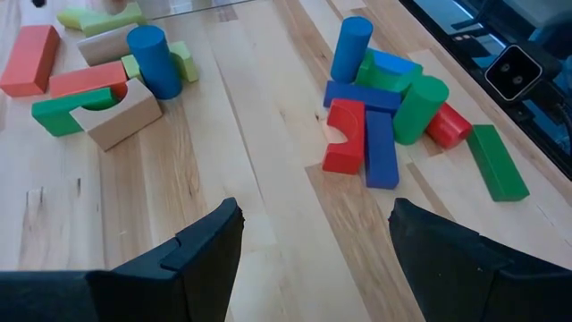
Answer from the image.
Prompt: Let's figure out how wide the blue bar block located at 146,37 is. [mm] Format: JSON
Response: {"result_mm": 29}

Prompt: What is the depth value of the red bar block located at 450,129, in mm? Format: JSON
Response: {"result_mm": 258}

Prompt: Depth of the long red block located at 24,77 from the viewer, in mm? Format: JSON
Response: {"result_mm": 268}

